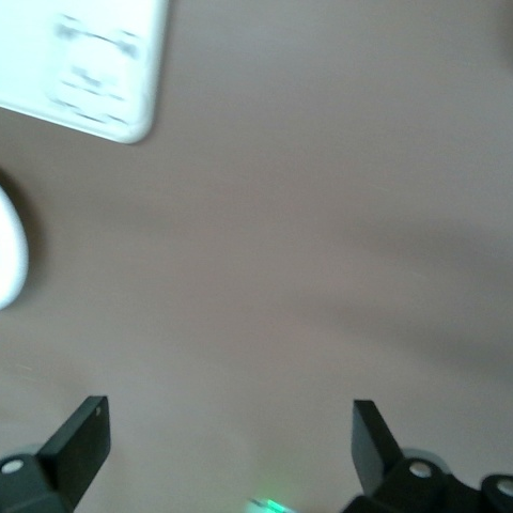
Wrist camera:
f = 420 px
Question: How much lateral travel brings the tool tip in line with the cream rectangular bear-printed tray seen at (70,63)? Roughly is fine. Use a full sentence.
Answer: With respect to the gripper tips, the lateral displacement of the cream rectangular bear-printed tray seen at (70,63) is 20 centimetres to the left.

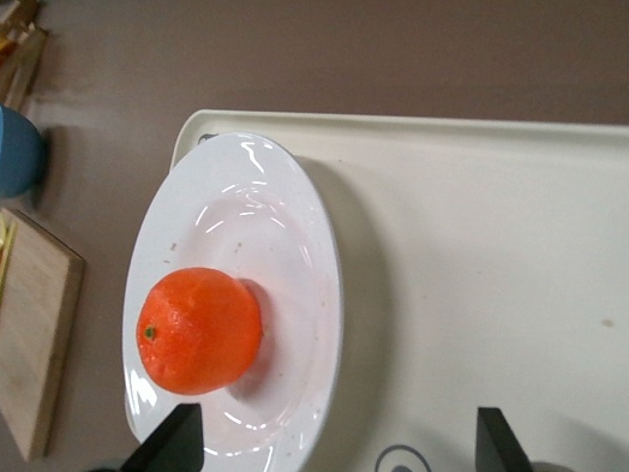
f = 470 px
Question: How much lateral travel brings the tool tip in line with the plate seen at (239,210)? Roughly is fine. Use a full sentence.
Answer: With respect to the gripper tips, the lateral displacement of the plate seen at (239,210) is 8 centimetres to the left.

